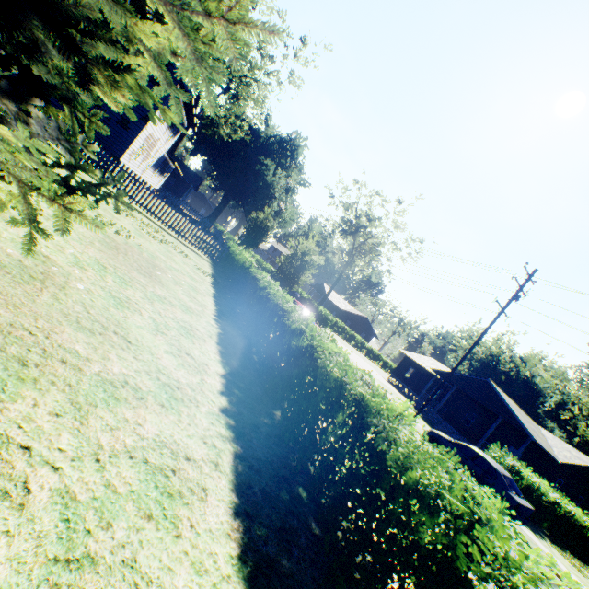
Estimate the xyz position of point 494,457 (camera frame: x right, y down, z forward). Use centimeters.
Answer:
(1142, 932, 1680)

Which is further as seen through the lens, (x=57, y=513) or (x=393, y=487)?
(x=393, y=487)

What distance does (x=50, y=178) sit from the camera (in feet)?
9.83

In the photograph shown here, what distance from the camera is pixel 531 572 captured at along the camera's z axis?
7.11 ft

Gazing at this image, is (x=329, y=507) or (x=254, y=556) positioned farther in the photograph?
(x=329, y=507)

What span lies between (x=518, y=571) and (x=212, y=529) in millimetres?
2519

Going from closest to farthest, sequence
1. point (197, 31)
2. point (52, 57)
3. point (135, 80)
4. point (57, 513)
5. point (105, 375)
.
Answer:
point (57, 513) < point (52, 57) < point (105, 375) < point (135, 80) < point (197, 31)

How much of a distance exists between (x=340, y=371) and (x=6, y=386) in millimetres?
4229

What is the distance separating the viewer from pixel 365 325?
2566 inches

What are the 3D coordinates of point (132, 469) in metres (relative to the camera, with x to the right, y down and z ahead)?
(-1.51, 1.63, 2.74)

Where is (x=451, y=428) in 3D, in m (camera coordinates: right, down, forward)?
(14.63, 12.48, 27.45)

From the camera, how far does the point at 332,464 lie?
396cm

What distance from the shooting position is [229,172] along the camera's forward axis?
53406 millimetres

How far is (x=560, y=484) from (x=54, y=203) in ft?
128

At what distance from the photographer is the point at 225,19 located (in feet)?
8.84

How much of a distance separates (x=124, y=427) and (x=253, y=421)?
7.85ft

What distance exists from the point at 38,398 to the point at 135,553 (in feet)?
5.28

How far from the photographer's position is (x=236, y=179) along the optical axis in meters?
57.4

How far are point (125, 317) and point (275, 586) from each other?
14.2ft

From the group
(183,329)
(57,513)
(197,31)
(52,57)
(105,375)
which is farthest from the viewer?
(183,329)

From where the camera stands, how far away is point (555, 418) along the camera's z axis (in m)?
60.1

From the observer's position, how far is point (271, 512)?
138 inches
